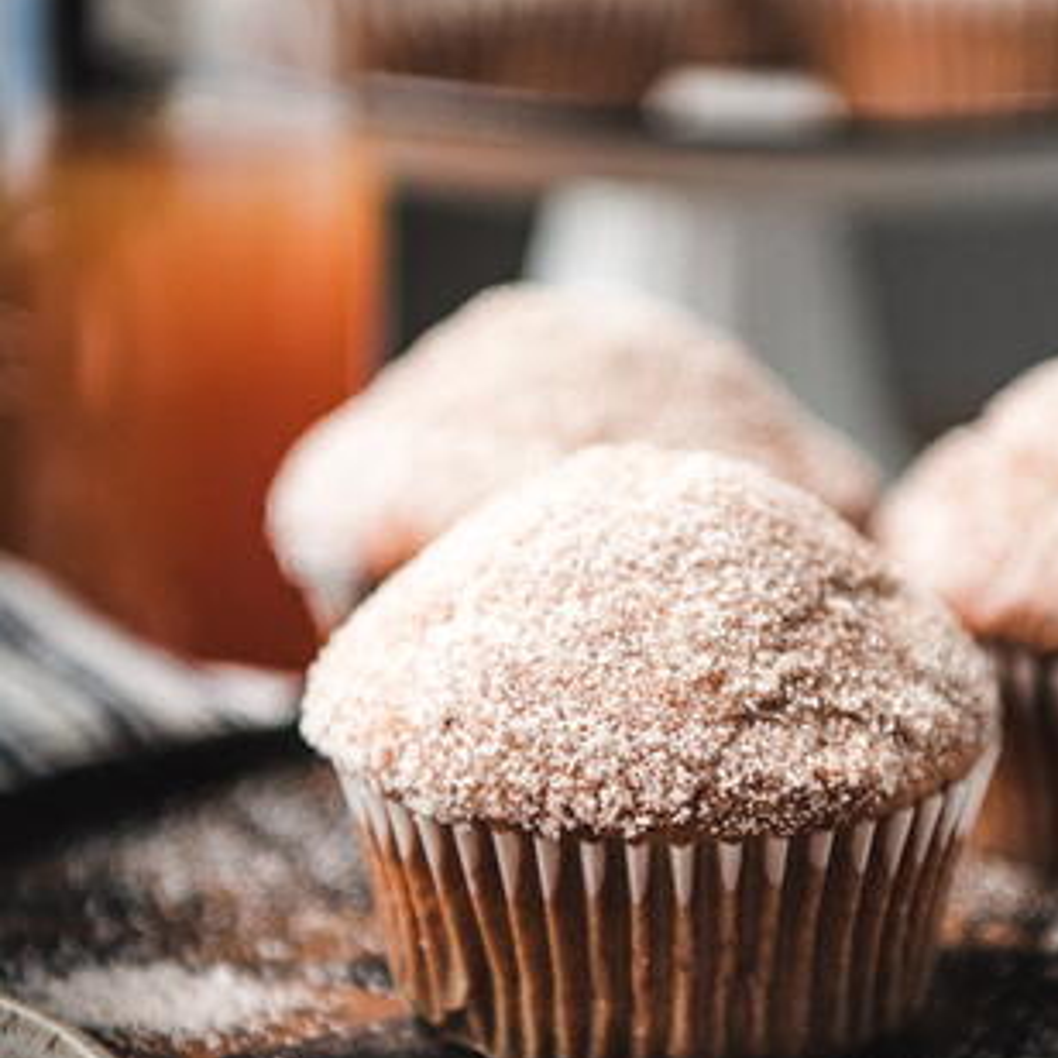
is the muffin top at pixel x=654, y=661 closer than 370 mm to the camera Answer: No
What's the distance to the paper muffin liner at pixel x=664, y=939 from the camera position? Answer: Approx. 52.5 cm
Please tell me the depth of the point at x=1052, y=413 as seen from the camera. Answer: Approx. 60.8 cm
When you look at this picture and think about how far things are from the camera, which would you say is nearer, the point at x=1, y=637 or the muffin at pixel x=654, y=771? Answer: The muffin at pixel x=654, y=771
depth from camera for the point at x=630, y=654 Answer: Approx. 52.1 cm
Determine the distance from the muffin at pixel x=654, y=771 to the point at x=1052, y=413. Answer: Approx. 11.2 cm
